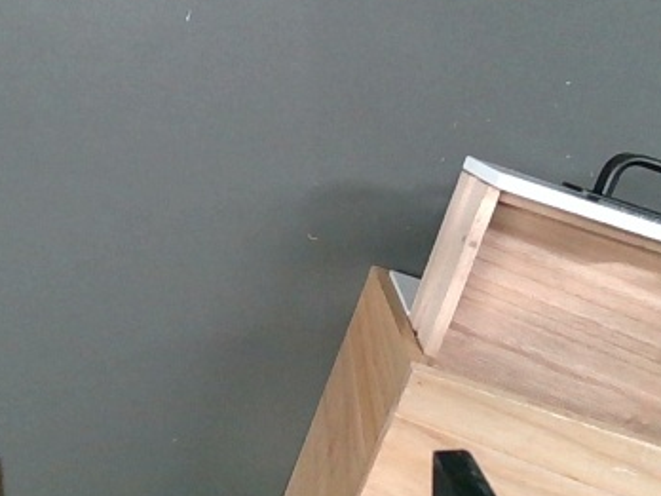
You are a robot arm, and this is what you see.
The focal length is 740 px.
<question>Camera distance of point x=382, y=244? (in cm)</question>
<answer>Roughly 63.2 cm</answer>
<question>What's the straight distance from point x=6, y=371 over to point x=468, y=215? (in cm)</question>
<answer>Roughly 43.8 cm</answer>
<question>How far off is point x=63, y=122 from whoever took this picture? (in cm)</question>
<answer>Roughly 58.7 cm</answer>
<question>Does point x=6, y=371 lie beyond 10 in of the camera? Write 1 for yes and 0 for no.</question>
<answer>1</answer>
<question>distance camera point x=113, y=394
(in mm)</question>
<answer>Roughly 656 mm</answer>
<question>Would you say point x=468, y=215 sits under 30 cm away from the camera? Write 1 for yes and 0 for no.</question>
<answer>0</answer>
